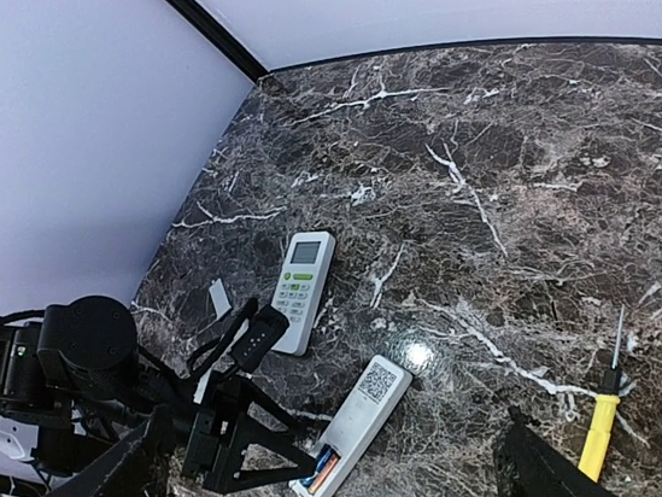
**Question:** Distance of the display at pixel (305, 252) from the lens? A rough figure will do. Don't use digits.
**Answer:** four hundred fifty-nine millimetres

**Question:** the depth at the spot at (185, 356)? A rough figure will do. Don't use digits.
**Answer:** five hundred twenty-eight millimetres

**Question:** How far into the scene is the small white cover at pixel (220, 297), counting from the camera? A rough figure will do. Don't use digits.
**Answer:** five hundred thirty-six millimetres

**Question:** How far off is the spot at (357, 4) from whoever took this picture? A rough figure will do. Don't use digits.
**Answer:** five hundred twenty-nine millimetres

**Question:** The spot at (603, 121) closer than the spot at (48, 379)? Write 1 for yes and 0 for no.
**Answer:** 0

**Question:** I'm checking: the spot at (551, 309) further than 600 millimetres from the camera? Write 1 for yes and 0 for no.
**Answer:** 0

**Question:** How far is the spot at (415, 158) from where the picture was taken? A rough figure will do. Don't use digits.
**Answer:** four hundred forty-six millimetres

**Question:** Does the spot at (368, 278) fall at a range of less than 200 millimetres from the camera? Write 1 for yes and 0 for no.
**Answer:** 0

